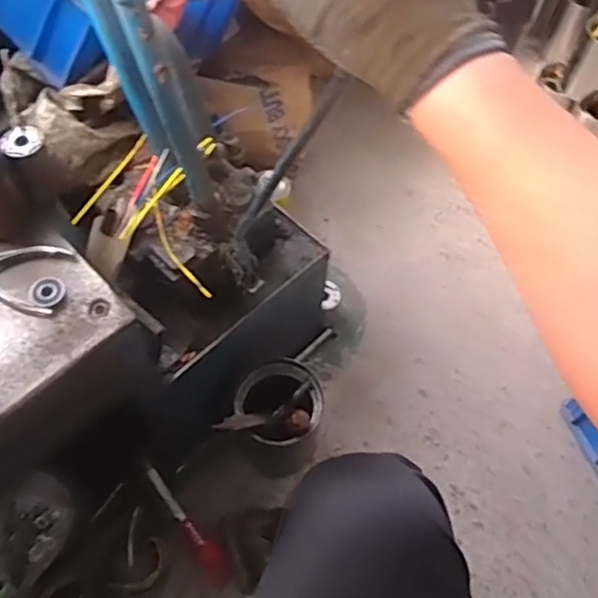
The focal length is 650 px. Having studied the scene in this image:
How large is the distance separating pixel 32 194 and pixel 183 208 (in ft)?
0.556

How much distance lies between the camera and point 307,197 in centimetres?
123.8

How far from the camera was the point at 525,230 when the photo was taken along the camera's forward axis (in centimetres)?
32.4

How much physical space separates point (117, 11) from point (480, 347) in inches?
30.59

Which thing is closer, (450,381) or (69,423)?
(69,423)

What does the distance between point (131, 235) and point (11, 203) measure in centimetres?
13.9

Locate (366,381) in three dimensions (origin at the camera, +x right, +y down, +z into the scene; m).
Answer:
(0.110, 0.132, 1.057)

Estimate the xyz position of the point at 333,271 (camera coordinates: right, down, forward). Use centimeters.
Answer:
(6.1, -4.9, 114.5)

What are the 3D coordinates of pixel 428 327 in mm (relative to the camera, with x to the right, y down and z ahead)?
(216, 47, 1089)

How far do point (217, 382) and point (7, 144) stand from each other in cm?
46.9

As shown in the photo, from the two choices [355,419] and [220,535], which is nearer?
[220,535]

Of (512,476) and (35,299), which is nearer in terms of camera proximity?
(35,299)

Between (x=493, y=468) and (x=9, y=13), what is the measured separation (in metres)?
0.935

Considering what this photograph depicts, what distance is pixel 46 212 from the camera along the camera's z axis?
2.280 ft

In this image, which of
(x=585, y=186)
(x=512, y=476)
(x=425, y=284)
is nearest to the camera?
(x=585, y=186)

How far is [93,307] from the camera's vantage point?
0.625m

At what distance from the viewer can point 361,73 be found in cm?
34.2

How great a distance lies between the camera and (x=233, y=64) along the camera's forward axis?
43.06 inches

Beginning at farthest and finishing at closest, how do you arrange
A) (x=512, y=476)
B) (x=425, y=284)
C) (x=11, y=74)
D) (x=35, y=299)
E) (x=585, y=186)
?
(x=425, y=284), (x=512, y=476), (x=11, y=74), (x=35, y=299), (x=585, y=186)

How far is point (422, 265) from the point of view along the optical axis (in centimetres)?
115.9

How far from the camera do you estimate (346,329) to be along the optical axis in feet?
3.617

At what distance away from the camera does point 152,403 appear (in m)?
0.935

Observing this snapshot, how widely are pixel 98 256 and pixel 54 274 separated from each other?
11.7cm
